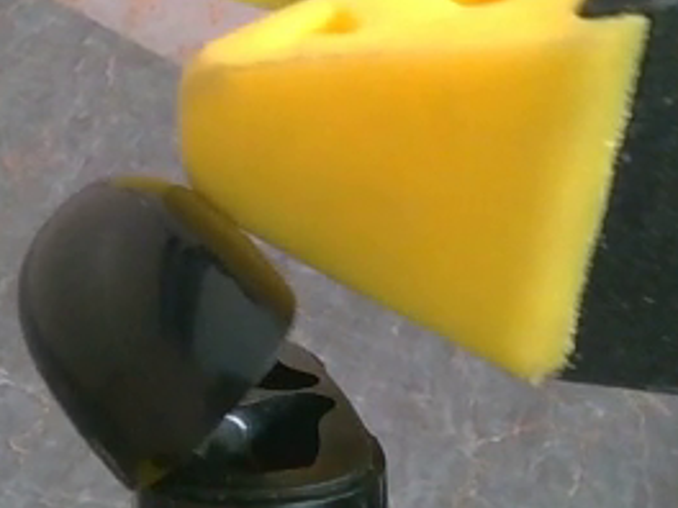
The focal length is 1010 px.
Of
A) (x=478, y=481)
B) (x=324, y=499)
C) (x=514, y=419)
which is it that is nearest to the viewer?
(x=324, y=499)

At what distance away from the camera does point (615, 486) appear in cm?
54.5

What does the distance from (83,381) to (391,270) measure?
2.9 cm

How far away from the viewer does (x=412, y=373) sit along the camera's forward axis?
1.831 ft

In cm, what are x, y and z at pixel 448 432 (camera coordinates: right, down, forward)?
(5.5, 9.2, 53.0)

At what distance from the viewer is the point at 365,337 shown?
568mm

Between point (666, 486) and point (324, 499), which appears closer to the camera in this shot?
point (324, 499)

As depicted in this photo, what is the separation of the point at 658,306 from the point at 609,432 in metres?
0.510

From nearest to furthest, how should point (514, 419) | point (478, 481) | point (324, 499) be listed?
point (324, 499)
point (478, 481)
point (514, 419)

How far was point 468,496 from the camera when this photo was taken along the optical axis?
1.637ft

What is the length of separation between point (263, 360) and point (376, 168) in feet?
0.065

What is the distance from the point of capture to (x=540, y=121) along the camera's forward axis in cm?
7.9

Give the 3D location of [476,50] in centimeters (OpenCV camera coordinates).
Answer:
(1.0, -1.6, 7.8)

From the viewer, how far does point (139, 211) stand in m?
0.082

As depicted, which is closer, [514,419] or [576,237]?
[576,237]

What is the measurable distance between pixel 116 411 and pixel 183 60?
0.759 m

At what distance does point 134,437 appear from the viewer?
0.075 meters

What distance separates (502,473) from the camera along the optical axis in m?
0.520

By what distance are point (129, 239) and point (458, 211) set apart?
0.027 meters

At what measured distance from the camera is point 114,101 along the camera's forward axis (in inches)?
26.52

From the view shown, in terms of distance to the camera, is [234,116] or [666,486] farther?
[666,486]

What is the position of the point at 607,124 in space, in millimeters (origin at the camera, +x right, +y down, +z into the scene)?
(20, -10, 79)
